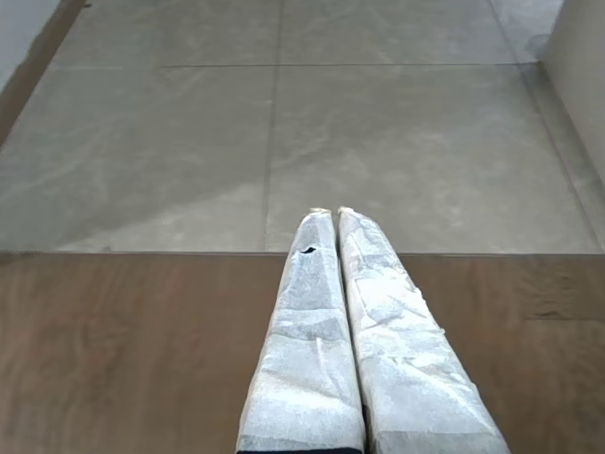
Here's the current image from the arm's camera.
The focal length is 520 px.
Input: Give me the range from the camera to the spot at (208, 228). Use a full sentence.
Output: The spot at (208, 228) appears at a camera distance of 97.7cm.
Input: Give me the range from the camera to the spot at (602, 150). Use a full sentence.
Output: The spot at (602, 150) appears at a camera distance of 105.2cm.
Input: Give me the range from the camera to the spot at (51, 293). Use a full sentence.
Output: The spot at (51, 293) appears at a camera distance of 88.1cm.
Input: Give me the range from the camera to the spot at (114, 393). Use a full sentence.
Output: The spot at (114, 393) appears at a camera distance of 76.2cm.
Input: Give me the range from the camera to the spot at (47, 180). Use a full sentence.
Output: The spot at (47, 180) appears at a camera distance of 106.9cm.
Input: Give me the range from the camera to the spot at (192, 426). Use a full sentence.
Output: The spot at (192, 426) appears at a camera distance of 72.9cm.
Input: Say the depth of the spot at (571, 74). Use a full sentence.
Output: Seen from the camera, the spot at (571, 74) lies at a depth of 118.5cm.
